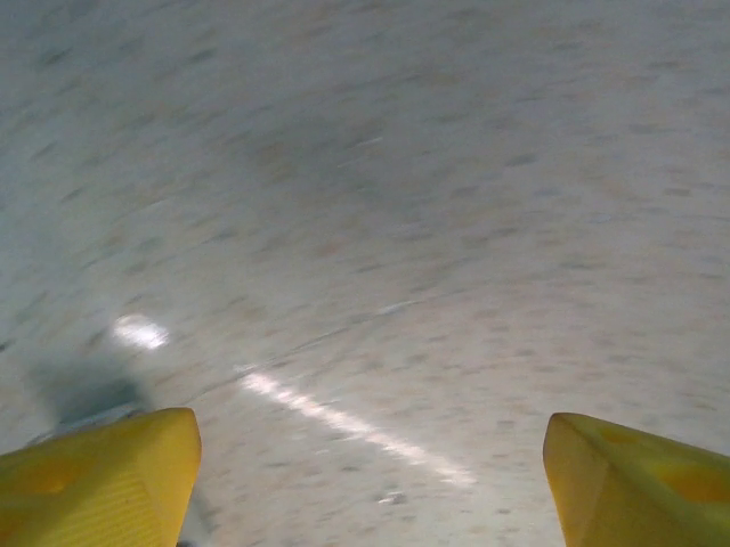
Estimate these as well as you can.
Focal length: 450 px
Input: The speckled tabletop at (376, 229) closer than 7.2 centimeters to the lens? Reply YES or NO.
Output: NO.
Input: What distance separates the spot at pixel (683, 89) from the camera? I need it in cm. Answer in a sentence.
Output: In this image, the depth of the spot at pixel (683, 89) is roughly 13.0 centimeters.
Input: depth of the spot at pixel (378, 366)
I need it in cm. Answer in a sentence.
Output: From the lens, the spot at pixel (378, 366) is about 13.9 centimeters away.
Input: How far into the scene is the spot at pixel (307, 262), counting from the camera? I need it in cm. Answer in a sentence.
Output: From the look of it, the spot at pixel (307, 262) is 12.9 centimeters from the camera.
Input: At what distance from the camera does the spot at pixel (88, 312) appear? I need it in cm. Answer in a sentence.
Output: The distance between the camera and the spot at pixel (88, 312) comes out to 12.4 centimeters.
